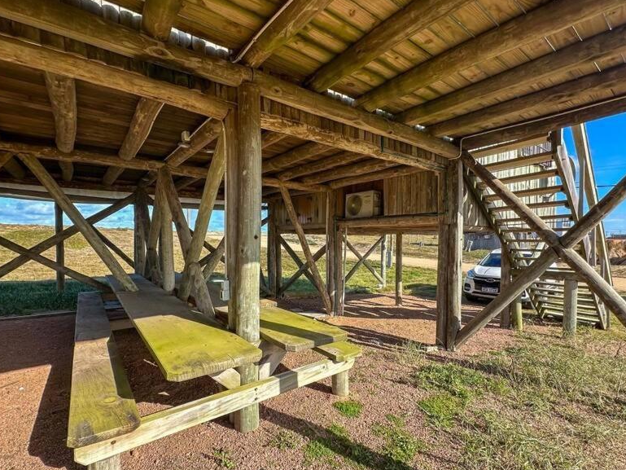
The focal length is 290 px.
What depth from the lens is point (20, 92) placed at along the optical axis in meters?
3.18

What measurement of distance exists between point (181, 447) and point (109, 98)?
3.80 m

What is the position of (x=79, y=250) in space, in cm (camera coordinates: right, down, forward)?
(-1491, 100, 1782)

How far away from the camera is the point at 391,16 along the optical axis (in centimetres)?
238

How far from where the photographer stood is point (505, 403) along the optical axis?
342 cm

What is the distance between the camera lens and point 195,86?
9.26 ft

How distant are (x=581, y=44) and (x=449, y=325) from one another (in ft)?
13.4

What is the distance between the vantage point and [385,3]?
7.44ft

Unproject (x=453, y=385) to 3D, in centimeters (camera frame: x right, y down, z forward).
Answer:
(179, 194, 378)

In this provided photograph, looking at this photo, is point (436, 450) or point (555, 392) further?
point (555, 392)

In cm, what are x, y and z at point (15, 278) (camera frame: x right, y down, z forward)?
(-1224, 178, 1132)

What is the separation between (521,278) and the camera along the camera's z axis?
430 centimetres

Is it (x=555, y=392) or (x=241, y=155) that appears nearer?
(x=241, y=155)

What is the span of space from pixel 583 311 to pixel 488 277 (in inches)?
88.2

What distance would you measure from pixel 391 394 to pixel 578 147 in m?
5.42

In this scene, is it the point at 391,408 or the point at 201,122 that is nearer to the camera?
the point at 391,408

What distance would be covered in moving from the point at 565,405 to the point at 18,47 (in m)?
6.14

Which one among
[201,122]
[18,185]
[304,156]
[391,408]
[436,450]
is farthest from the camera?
[18,185]

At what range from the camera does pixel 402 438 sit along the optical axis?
2.71m

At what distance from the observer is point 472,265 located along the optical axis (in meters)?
19.8

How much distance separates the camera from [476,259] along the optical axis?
22322 mm

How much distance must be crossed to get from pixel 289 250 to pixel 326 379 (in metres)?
6.28

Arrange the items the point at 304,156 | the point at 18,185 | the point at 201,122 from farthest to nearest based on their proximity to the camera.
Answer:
the point at 18,185 → the point at 304,156 → the point at 201,122
